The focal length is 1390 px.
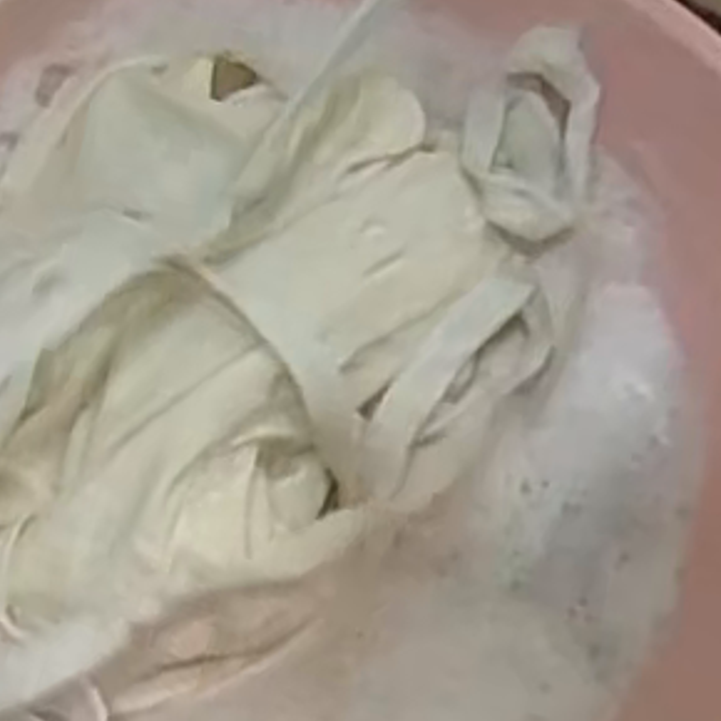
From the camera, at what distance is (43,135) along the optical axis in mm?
438

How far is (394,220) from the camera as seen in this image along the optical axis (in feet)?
1.38

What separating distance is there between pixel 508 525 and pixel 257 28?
0.18 m

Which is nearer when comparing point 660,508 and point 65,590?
point 65,590

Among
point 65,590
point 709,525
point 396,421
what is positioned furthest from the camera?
point 709,525

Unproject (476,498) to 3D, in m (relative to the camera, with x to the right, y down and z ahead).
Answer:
(0.038, 0.045, 0.471)

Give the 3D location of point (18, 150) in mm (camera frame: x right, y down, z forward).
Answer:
(-111, -68, 441)

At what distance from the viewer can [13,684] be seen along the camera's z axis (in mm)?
307

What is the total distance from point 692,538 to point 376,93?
0.17m

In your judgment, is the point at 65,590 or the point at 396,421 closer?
the point at 65,590

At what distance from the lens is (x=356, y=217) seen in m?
0.41

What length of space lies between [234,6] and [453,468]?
167 millimetres

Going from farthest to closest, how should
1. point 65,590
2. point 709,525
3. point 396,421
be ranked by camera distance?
point 709,525 > point 396,421 > point 65,590

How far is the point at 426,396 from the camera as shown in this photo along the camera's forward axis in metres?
0.42

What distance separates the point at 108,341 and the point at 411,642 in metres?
0.14

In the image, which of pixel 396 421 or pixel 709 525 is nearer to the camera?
pixel 396 421

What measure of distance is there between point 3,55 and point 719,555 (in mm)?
275

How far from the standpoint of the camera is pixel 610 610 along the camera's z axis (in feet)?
1.52

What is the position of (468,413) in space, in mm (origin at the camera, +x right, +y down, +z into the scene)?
(32, 16, 426)

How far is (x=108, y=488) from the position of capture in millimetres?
366

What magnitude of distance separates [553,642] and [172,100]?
0.682 ft

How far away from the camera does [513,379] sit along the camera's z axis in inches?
17.90

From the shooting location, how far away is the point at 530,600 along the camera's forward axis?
0.46m
